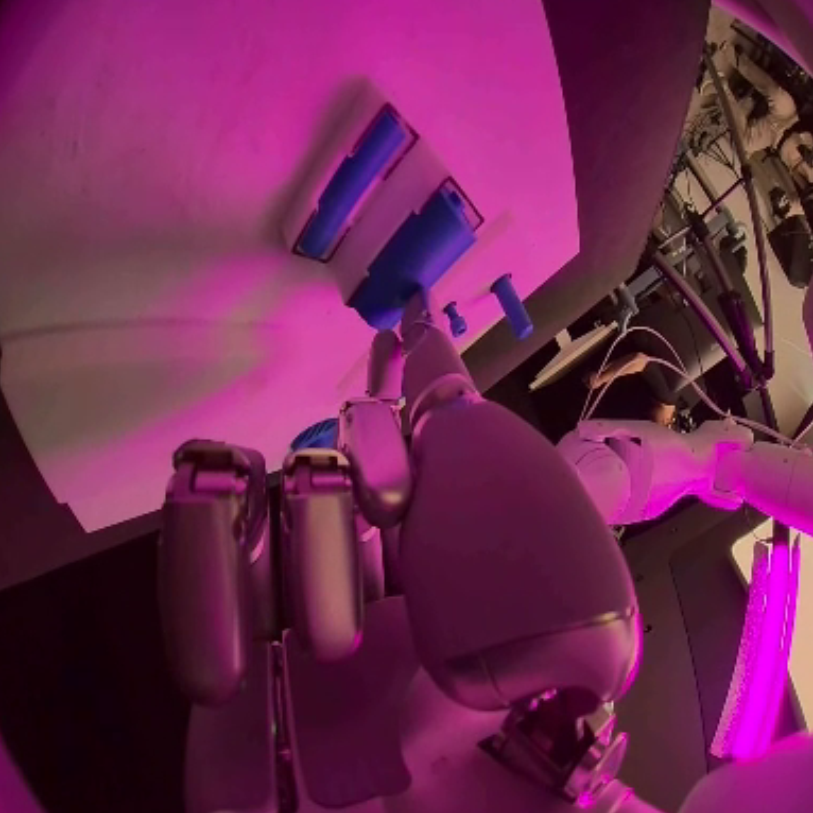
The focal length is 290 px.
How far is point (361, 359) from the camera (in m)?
0.220
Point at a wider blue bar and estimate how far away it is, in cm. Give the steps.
Pixel: (419, 260)
Edge pixels: (393, 236), (437, 279)
Size in the image = √((437 - 393)² + (279 - 236)²) = 62 px
Physical size ≈ 2.4 cm
Distance from the camera = focal length · physical size / size in the image = 290 · 2.4 / 62 = 11.2 cm
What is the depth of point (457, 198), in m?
0.101
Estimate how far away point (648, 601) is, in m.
1.809
